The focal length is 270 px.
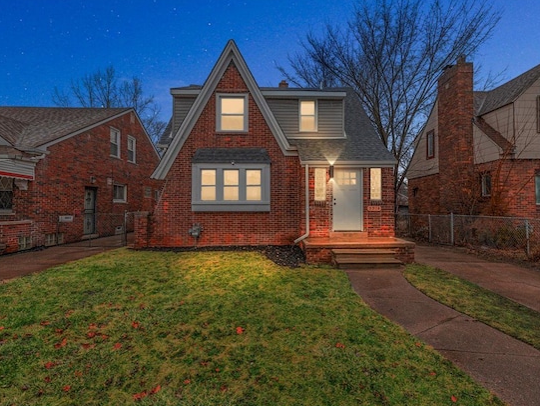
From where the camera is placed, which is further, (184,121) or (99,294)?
(184,121)

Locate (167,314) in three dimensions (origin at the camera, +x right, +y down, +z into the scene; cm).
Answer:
(-160, 174, 426)

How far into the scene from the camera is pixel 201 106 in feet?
32.0

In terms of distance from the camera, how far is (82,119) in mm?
13677

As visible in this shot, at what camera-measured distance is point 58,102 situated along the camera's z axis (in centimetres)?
2850

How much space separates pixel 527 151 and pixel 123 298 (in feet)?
49.8

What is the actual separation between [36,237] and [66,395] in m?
10.1

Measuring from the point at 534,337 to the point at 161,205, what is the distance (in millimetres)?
9685

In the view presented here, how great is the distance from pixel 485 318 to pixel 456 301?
2.39ft

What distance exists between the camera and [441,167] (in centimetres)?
1354

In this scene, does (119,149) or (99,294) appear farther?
(119,149)

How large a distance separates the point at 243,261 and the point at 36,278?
15.1 ft

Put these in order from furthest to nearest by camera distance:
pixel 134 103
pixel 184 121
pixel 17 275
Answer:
pixel 134 103, pixel 184 121, pixel 17 275

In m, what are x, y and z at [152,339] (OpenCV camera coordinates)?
(-1.52, 1.76, 3.54)

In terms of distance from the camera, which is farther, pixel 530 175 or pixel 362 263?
pixel 530 175

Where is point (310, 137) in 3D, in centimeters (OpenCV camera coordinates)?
(165, -261, 1074)

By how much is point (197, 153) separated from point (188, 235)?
289 centimetres

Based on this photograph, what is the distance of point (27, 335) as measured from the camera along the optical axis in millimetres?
3653

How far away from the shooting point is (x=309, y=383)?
2.63 m

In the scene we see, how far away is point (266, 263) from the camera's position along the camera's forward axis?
7314mm

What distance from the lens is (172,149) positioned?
956cm

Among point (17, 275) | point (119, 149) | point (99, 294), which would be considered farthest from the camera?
point (119, 149)

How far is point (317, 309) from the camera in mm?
4412
